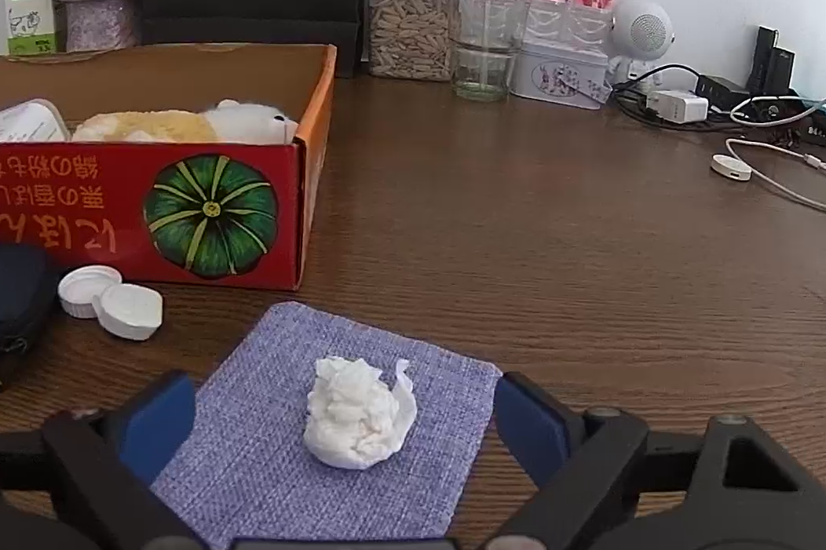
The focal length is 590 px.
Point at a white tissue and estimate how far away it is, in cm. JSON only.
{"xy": [360, 420], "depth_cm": 17.7}
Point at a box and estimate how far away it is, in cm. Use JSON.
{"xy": [85, 201], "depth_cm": 24.1}
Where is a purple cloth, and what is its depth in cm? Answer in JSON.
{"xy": [247, 477], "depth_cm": 16.9}
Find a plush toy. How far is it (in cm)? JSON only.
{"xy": [229, 123], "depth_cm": 31.0}
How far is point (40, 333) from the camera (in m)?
0.23
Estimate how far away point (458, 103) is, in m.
0.57
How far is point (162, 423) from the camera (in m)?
0.11
